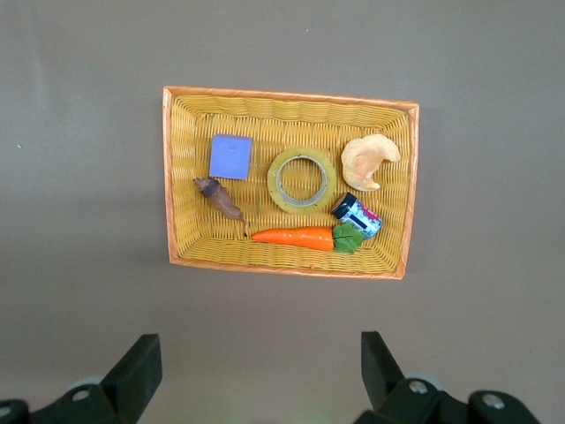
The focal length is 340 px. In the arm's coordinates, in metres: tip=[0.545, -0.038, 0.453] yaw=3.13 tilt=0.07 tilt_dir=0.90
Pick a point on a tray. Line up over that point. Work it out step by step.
Tray: at (287, 264)
Spot straight below the gripper: (285, 206)
Offset right in the picture ≈ 0.003 m
Offset up in the picture ≈ -0.094 m
Picture right, in the arm's axes = (cos(yaw), sin(yaw)) = (cos(3.13), sin(3.13)) = (-1.000, 0.012)
Picture up, in the arm's axes = (-sin(yaw), cos(yaw)) = (-0.012, -1.000)
Move = offset right × picture right + offset up × picture up = 0.003 × (-1.000, 0.012) + (-0.094) × (-0.012, -1.000) = (-0.002, 0.094) m
New position = tip + move = (0.545, -0.038) + (-0.002, 0.094) = (0.543, 0.056) m
Distance to move = √((-0.002)² + 0.094²) = 0.094 m
Already lined up (within 0.02 m)? 0.094 ≥ 0.02, so no
